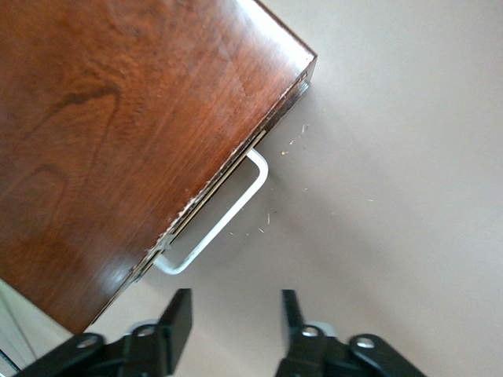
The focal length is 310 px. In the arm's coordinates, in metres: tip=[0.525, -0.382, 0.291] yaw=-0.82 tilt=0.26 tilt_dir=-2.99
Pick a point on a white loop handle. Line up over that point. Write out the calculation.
White loop handle: at (167, 266)
Going straight down, the gripper lands at: (276, 174)
Error right in the picture ≈ -0.122 m
Error up in the picture ≈ -0.083 m
Picture right, in the arm's axes = (cos(yaw), sin(yaw)) = (cos(-0.82), sin(-0.82)) = (0.682, -0.731)
Picture up, in the arm's axes = (-sin(yaw), cos(yaw)) = (0.731, 0.682)
Move = error right × picture right + error up × picture up = -0.122 × (0.682, -0.731) + (-0.083) × (0.731, 0.682) = (-0.144, 0.033) m
Target = tip + move = (0.525, -0.382) + (-0.144, 0.033) = (0.381, -0.349) m
Distance to move = √((-0.144)² + 0.033²) = 0.148 m
Lined up before the move (within 0.02 m)? 0.148 ≥ 0.02, so no
